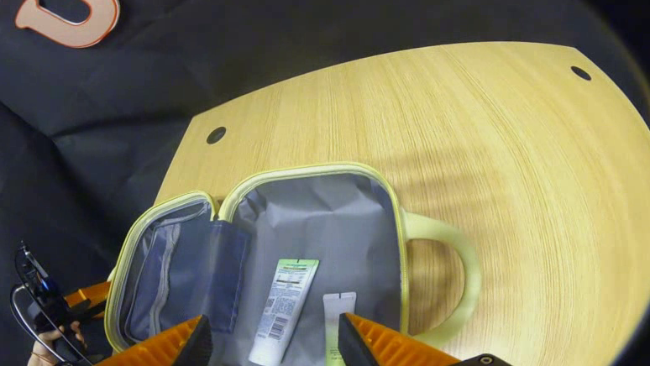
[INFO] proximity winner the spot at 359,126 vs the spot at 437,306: the spot at 437,306
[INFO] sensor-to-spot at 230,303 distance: 283 mm
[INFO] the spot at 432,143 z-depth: 370 mm
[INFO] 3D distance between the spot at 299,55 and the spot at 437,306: 539 mm
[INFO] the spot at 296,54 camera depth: 499 mm
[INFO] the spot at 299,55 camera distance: 501 mm
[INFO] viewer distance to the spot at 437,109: 400 mm
